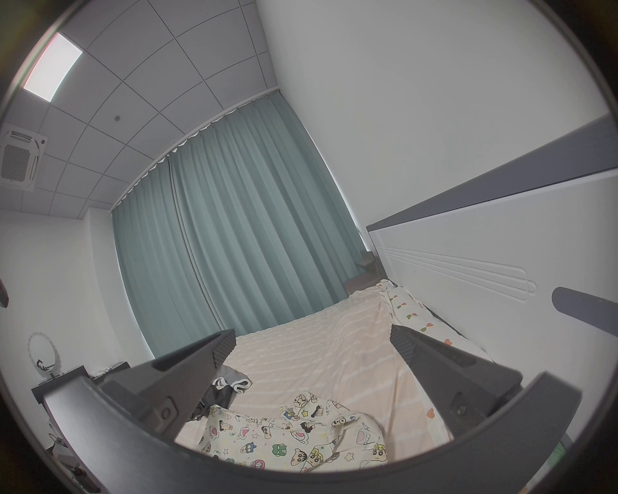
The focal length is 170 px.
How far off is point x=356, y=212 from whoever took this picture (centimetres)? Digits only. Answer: 142.2
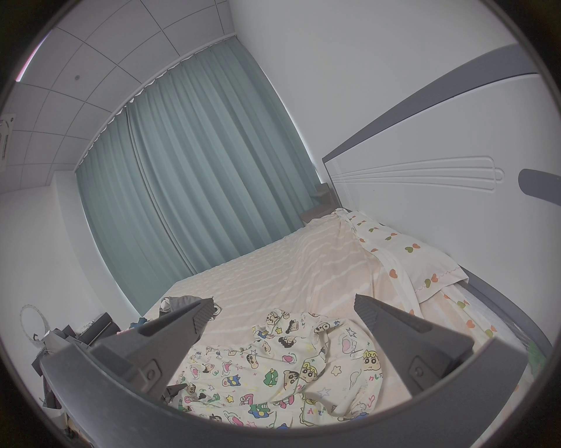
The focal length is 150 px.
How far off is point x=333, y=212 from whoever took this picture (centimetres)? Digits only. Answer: 124.5
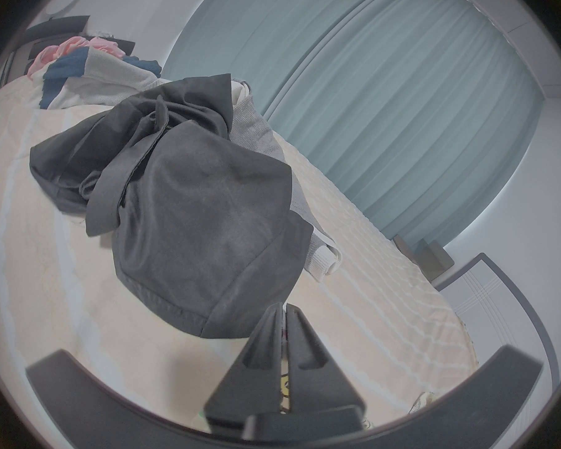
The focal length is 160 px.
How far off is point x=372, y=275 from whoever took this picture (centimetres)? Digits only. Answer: 35.2
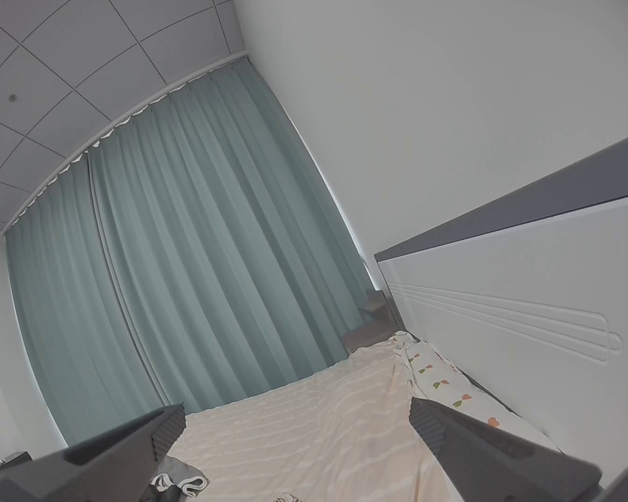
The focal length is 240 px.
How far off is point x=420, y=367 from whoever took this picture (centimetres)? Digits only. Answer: 65.4
